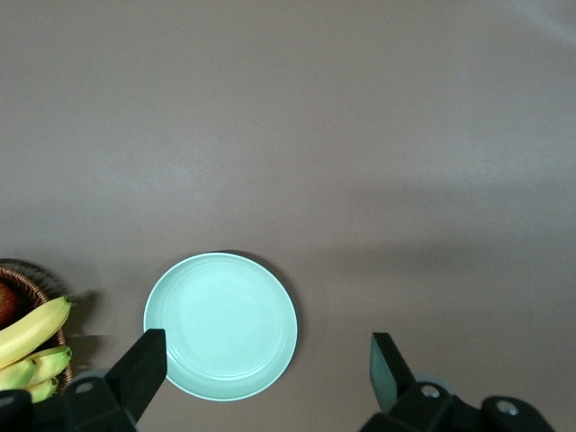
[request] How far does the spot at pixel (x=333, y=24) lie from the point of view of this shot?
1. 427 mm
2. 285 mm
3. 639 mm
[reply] 1.
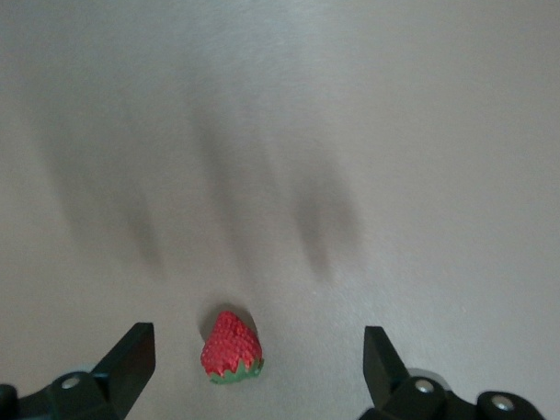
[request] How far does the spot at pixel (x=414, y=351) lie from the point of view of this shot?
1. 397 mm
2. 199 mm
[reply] 2.
